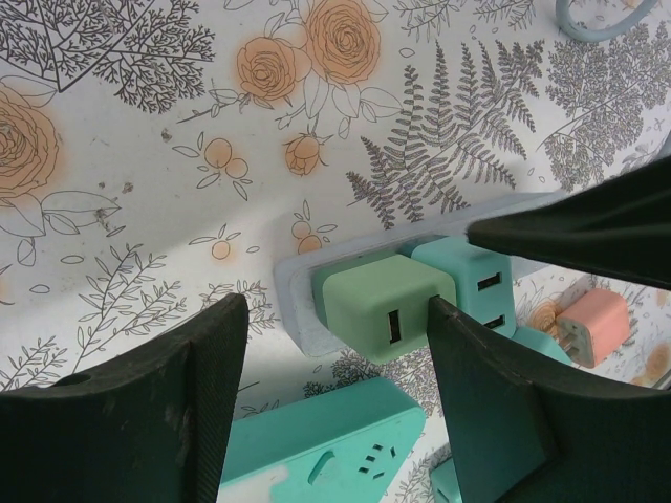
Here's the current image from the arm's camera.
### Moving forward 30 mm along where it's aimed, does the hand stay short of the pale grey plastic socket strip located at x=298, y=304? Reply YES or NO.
NO.

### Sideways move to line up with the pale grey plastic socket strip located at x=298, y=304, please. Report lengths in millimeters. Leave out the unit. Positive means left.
16

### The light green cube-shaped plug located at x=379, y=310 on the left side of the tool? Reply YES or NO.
NO.

